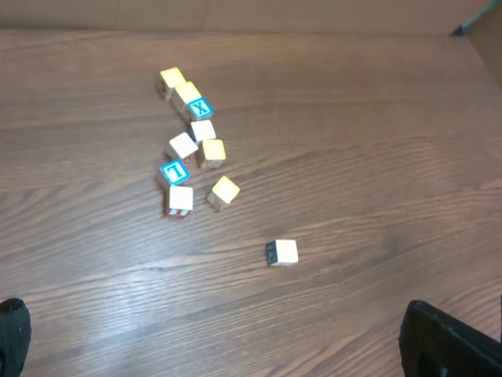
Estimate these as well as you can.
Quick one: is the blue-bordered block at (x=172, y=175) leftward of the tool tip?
yes
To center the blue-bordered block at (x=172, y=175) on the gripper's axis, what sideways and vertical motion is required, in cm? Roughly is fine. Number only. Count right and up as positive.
-5, -11
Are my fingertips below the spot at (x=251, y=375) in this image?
no
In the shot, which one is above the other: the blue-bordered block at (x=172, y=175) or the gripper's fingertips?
the blue-bordered block at (x=172, y=175)
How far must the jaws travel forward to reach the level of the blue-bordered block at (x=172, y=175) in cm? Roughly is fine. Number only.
36
